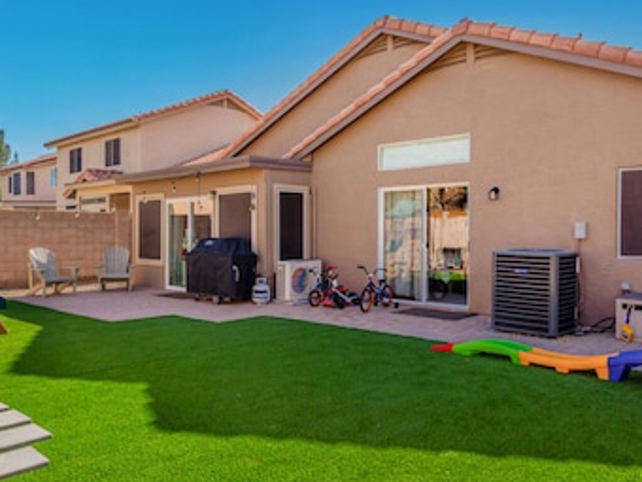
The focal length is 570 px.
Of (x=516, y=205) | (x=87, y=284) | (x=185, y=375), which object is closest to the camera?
(x=185, y=375)

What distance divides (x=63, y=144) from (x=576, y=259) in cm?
2607

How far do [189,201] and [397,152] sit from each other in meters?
5.46

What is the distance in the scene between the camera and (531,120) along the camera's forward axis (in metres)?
9.06

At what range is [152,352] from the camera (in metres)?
7.14

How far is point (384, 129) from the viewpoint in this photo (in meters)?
11.2

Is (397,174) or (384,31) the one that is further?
(384,31)

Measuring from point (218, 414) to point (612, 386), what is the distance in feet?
12.5

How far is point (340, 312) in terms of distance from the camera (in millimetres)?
10476

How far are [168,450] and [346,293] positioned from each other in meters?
7.41

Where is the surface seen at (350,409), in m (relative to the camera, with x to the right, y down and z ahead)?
(0.25, 1.42, 4.86)

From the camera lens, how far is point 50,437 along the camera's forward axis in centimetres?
417

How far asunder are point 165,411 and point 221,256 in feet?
23.5

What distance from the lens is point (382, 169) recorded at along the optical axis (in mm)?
11182

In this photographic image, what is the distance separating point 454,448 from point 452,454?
11 cm

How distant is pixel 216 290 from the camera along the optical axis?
12.0 m

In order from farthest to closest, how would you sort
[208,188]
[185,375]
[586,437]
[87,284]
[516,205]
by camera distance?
1. [87,284]
2. [208,188]
3. [516,205]
4. [185,375]
5. [586,437]

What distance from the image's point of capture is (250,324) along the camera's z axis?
9233 millimetres

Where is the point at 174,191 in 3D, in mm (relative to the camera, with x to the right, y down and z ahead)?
(-3649, -1233, 14254)

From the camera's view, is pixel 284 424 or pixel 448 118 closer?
pixel 284 424

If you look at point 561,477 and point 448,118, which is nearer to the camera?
point 561,477

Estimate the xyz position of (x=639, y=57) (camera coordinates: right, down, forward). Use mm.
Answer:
(4354, -2512, 7752)

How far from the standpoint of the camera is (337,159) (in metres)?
12.0
